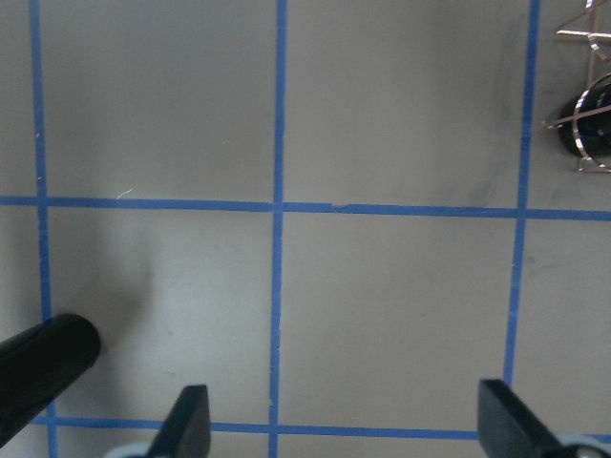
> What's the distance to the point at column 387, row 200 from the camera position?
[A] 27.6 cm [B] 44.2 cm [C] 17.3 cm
B
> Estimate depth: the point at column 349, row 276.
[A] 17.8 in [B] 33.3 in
A
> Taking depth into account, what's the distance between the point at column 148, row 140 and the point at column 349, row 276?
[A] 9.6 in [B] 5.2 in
A
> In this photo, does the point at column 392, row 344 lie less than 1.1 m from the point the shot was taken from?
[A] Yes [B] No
A
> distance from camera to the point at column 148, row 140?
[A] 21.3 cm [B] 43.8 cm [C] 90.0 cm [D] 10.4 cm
B
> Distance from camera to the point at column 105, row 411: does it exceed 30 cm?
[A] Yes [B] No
A
